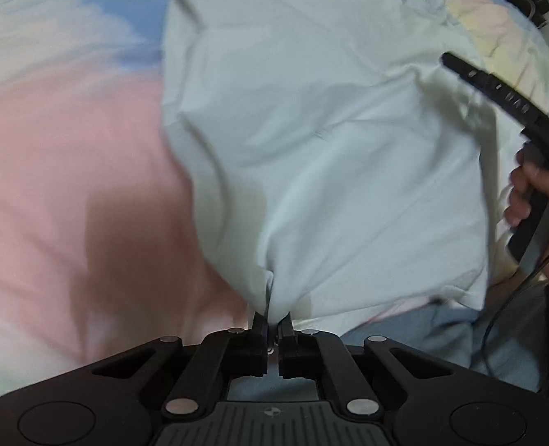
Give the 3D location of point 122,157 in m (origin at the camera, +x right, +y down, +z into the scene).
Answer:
(-0.101, -0.046, 0.186)

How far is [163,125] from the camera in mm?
197

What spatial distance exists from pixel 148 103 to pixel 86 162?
0.06 m

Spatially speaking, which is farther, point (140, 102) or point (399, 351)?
point (140, 102)

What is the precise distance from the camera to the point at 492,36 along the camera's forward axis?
16.68 inches

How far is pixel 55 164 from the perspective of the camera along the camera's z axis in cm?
16.9

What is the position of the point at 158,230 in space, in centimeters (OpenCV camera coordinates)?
(-7.3, 0.4, 18.6)

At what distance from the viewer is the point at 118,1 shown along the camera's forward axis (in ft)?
0.66

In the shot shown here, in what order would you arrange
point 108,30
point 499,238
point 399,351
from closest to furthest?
1. point 399,351
2. point 108,30
3. point 499,238

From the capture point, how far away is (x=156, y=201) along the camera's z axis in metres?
0.19

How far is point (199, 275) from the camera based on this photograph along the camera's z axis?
0.19 m

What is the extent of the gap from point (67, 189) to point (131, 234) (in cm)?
5.7

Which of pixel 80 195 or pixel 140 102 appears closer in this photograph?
pixel 80 195

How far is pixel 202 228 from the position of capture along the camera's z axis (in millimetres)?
188

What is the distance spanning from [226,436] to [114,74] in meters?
0.24

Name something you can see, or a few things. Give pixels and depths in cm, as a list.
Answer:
- bed (50, 183): 16.6 cm

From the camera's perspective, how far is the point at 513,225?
0.24 m
